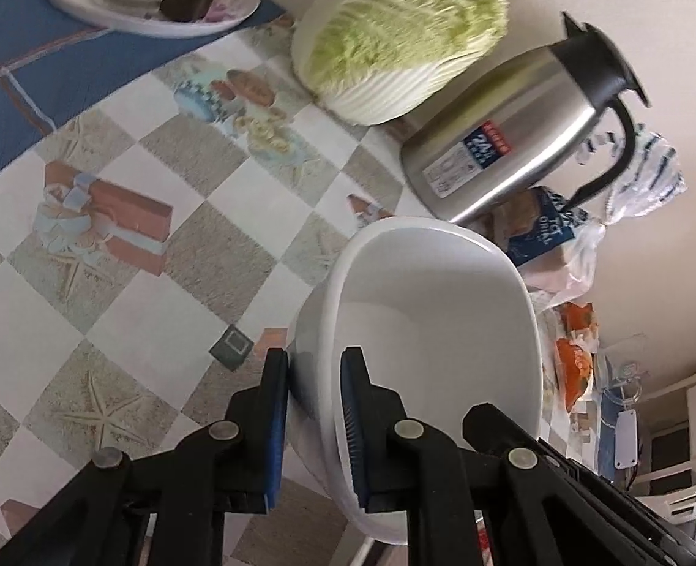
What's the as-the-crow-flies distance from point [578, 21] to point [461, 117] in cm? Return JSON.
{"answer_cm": 22.5}

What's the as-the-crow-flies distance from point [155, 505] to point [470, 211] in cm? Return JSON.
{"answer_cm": 40.8}

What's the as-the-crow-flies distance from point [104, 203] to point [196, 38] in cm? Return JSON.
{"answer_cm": 21.3}

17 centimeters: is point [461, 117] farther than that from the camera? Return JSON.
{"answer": true}

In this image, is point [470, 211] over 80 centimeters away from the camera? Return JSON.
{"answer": false}

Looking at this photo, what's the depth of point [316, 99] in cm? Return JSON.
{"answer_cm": 36.2}

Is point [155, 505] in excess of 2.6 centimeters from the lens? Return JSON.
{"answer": true}

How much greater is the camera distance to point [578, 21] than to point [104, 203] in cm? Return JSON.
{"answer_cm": 11.4}

